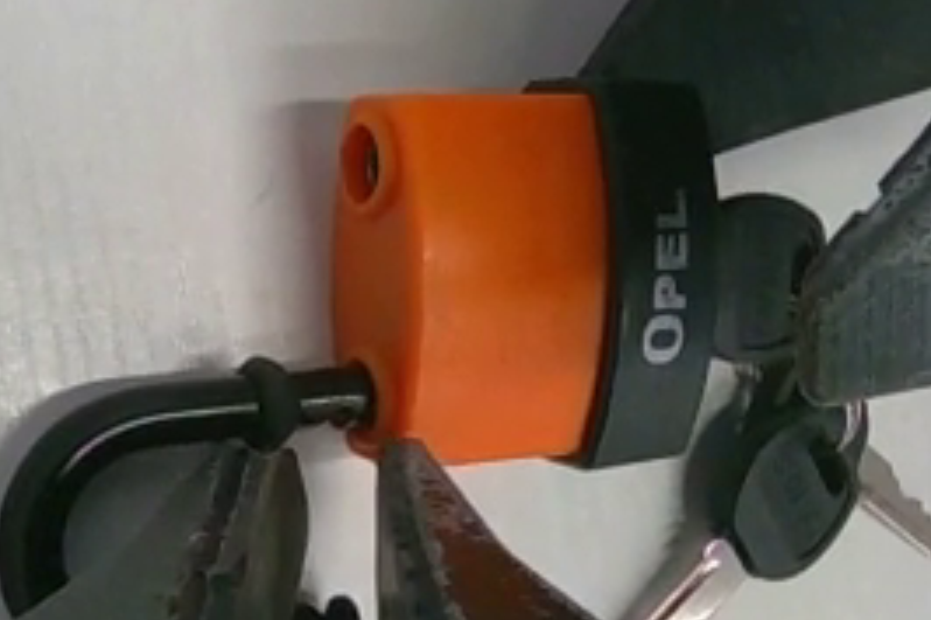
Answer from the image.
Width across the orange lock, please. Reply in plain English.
It measures about 44 mm.
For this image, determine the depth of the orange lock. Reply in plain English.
Roughly 149 mm.
